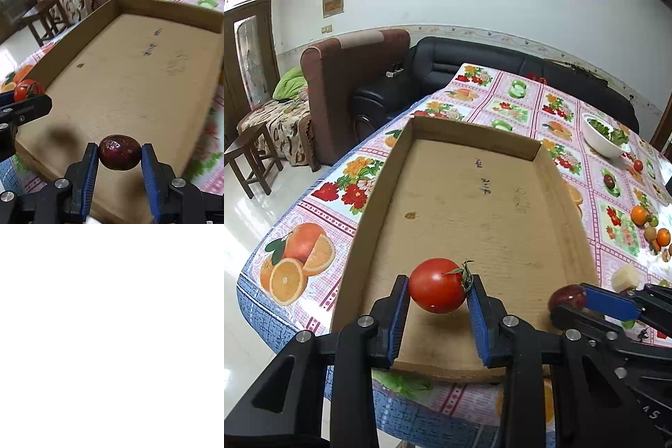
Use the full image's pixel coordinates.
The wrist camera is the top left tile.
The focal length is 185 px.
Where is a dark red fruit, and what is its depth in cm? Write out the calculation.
Location: (119, 152)
Edges: (119, 170), (121, 134)
Size in the image = √((121 − 119)² + (170 − 134)²) = 36 px
Real size ≈ 2.4 cm
Distance = focal length × real size / size in the image = 185 × 2.4 / 36 = 12.3 cm
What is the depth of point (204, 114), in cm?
14.2
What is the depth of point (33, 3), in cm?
256.4
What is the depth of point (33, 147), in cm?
19.5
